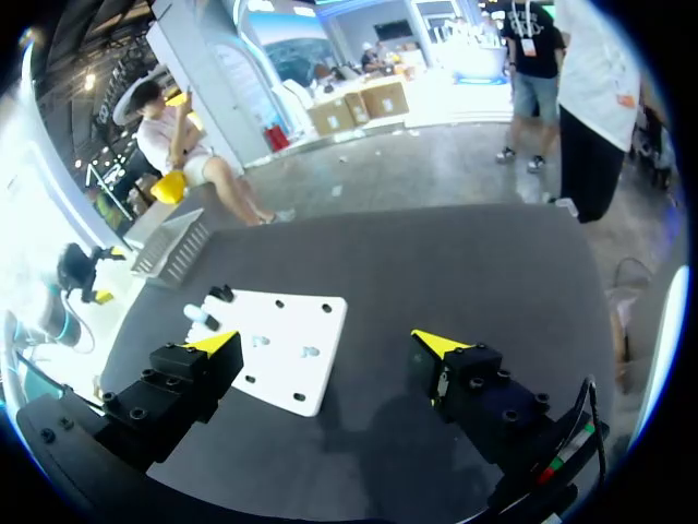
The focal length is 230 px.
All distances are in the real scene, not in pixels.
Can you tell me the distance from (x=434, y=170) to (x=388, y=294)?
5.597 feet

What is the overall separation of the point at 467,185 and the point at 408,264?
1.49 m

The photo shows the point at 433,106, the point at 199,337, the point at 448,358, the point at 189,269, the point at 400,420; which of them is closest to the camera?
the point at 448,358

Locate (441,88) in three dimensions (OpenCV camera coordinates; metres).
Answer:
(1.636, -2.561, 2.612)

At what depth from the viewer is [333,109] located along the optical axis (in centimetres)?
252.2

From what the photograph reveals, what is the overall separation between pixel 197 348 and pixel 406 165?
2.06 m

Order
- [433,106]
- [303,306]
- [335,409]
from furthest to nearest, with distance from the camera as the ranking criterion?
1. [433,106]
2. [303,306]
3. [335,409]

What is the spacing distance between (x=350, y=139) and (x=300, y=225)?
2671 millimetres

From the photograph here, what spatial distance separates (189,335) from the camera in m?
0.36

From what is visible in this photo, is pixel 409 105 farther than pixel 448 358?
Yes

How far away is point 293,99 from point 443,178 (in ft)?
8.01

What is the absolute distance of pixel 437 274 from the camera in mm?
276

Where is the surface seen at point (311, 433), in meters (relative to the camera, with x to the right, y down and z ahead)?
(-0.027, 0.200, 0.199)

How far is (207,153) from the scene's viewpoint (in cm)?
113.0

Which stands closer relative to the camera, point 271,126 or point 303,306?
point 303,306

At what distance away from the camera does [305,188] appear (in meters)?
2.19

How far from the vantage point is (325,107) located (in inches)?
99.27

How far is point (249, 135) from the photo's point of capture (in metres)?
3.07

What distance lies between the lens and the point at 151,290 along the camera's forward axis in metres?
0.56

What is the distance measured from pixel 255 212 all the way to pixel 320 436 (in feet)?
4.28

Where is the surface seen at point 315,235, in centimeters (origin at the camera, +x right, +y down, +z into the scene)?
(-3.6, -3.6, 42.3)

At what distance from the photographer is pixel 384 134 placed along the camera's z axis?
2.46 m

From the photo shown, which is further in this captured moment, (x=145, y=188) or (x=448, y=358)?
(x=145, y=188)
